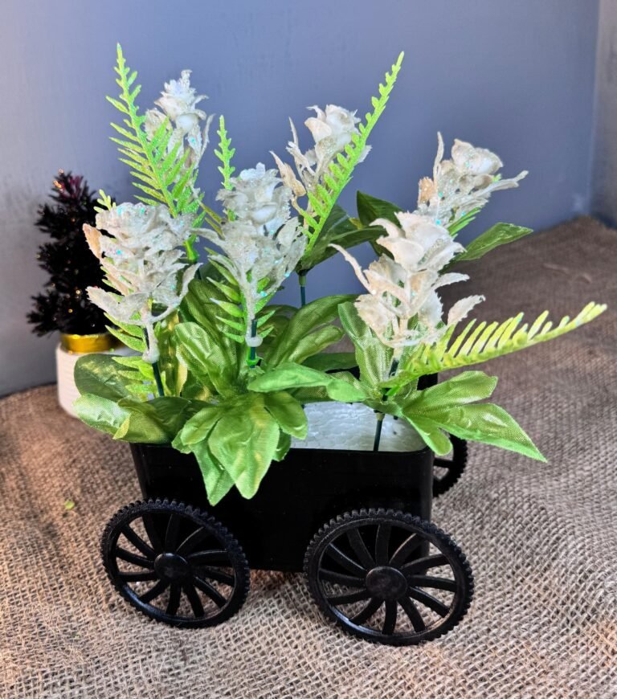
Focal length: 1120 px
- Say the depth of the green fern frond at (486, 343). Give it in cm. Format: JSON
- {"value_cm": 40.2}
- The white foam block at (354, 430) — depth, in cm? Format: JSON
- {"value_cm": 45.5}
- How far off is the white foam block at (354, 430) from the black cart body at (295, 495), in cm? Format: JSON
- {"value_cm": 3.9}
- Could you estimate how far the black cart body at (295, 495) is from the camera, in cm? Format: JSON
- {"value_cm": 43.5}
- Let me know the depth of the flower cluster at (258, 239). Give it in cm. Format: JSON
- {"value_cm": 39.5}
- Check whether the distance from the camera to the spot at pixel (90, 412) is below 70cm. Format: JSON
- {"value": true}
